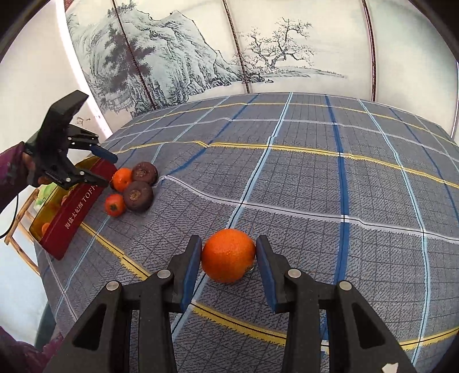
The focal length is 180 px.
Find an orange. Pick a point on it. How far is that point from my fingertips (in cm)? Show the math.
Where the fingertips would meet: pixel (229, 243), depth ≈ 12.9 cm
Orange: pixel (228, 251), depth ≈ 10.1 cm
Forward = object depth - fingertip depth = 10.1 - 12.9 = -2.8 cm
Right of the fingertips ≈ -0.1 cm
Down from the fingertips ≈ -0.3 cm
Total distance = √(forward² + right² + down²) = √((-2.8)² + (-0.1)² + (-0.3)²) = 2.8 cm
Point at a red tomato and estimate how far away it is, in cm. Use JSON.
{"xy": [115, 206], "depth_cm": 20.1}
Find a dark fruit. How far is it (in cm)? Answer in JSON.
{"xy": [137, 196], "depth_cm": 20.2}
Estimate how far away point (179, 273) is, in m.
0.080
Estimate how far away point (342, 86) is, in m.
0.432
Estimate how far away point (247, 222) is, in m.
0.163
